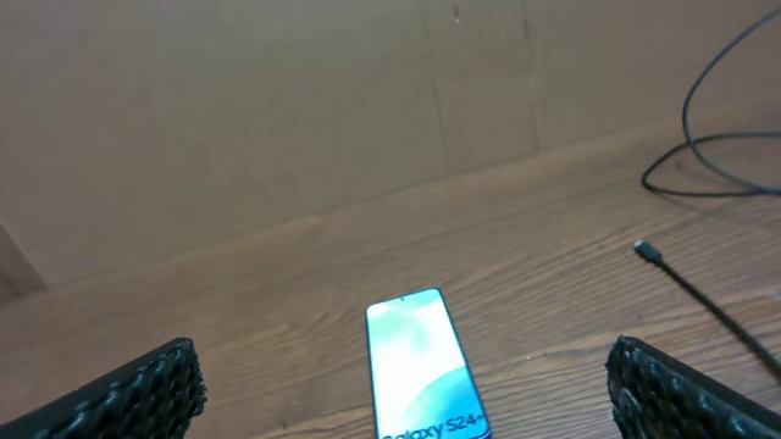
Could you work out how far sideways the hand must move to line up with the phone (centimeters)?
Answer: To line the gripper up with the phone, it needs to move 2.4 cm to the right.
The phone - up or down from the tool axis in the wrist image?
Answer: Going by the hand-eye camera, the hand must shift toward the phone down.
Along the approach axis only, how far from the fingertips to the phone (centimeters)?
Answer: Counting only the direction the gripper points, the phone is ahead of the jaw tips by 13.3 cm.
